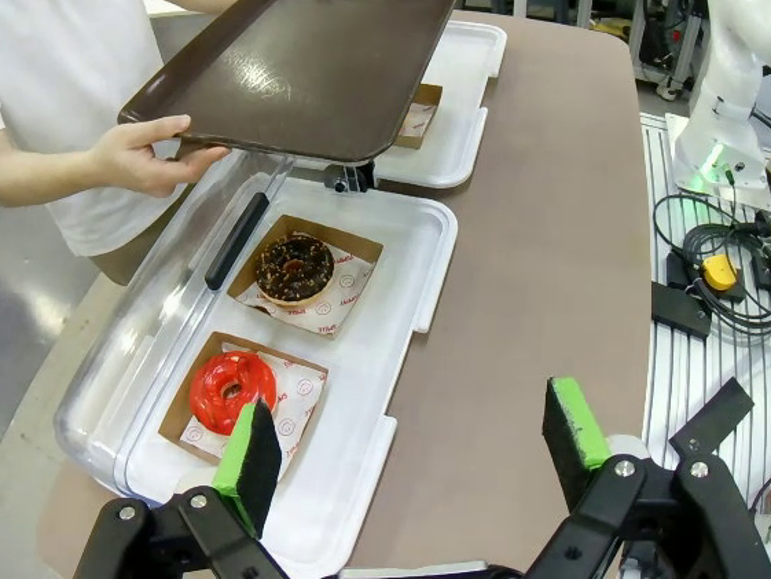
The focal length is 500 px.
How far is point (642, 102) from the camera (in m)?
2.110
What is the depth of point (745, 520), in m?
0.064
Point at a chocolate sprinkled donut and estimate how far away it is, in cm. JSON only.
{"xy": [297, 266], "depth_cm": 57.0}
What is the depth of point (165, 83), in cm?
51.8
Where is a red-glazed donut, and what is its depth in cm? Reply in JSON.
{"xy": [232, 380], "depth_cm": 48.5}
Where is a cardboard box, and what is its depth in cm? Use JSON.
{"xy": [434, 91], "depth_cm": 75.3}
